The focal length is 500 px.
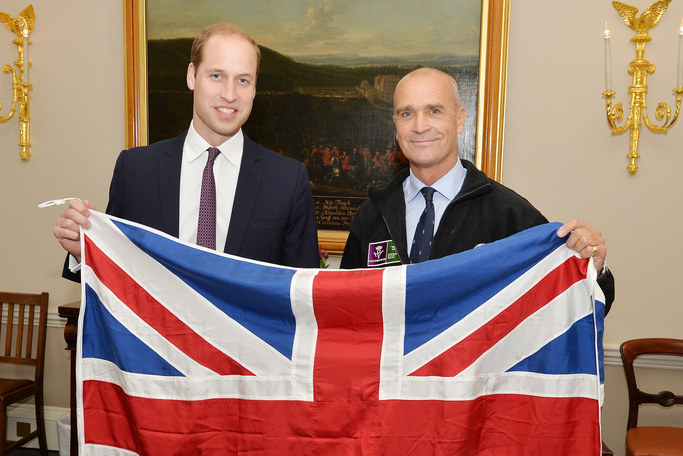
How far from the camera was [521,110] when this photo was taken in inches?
112

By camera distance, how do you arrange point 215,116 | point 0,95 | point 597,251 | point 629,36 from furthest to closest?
1. point 0,95
2. point 629,36
3. point 215,116
4. point 597,251

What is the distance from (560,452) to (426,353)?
44 centimetres

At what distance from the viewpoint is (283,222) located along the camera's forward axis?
166cm

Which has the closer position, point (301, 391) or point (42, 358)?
point (301, 391)

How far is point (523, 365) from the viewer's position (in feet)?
4.52

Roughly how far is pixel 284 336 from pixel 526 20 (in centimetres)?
236

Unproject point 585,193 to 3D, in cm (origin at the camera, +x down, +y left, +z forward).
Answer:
(-20, -138, 282)

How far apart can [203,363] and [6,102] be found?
9.72 feet

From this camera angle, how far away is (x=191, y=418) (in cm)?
139

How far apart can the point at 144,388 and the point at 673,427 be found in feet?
8.38

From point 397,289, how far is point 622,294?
2035 mm

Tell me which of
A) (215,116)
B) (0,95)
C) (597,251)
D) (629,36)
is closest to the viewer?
(597,251)

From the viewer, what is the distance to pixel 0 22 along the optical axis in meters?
3.31

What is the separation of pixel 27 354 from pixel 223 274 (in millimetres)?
2490

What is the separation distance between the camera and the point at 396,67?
115 inches

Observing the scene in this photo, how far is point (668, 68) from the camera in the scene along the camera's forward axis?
8.75 feet

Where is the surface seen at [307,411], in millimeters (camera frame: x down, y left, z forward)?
(501, 93, 1360)

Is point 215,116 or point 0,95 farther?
point 0,95

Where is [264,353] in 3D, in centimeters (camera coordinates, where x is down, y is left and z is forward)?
(35, 22, 140)

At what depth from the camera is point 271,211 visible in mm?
1646

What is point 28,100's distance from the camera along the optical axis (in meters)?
3.30

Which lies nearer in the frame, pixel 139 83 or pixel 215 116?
pixel 215 116
